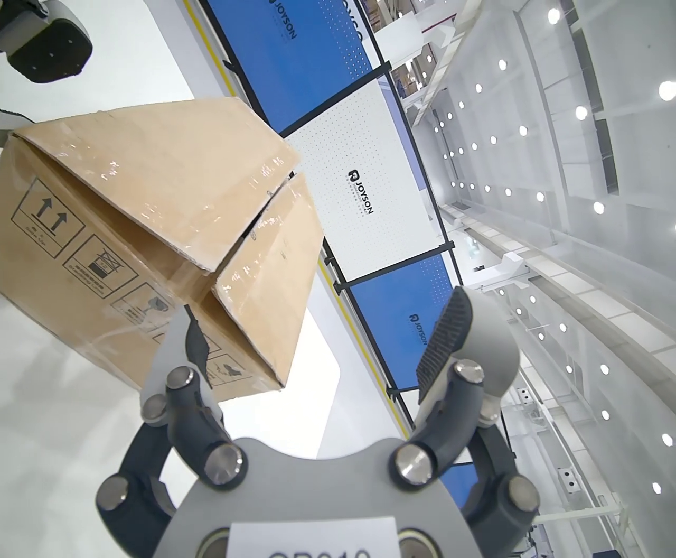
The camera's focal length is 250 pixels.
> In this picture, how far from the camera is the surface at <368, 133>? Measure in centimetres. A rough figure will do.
I'd say 216 centimetres.
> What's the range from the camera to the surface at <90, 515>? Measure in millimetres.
Maybe 195 millimetres.
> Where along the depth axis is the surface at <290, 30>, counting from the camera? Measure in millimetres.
Somewhere near 1949 millimetres.
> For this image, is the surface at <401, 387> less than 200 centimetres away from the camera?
no
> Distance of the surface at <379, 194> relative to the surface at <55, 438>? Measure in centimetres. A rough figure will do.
It's about 243 centimetres.
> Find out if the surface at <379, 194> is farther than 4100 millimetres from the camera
no
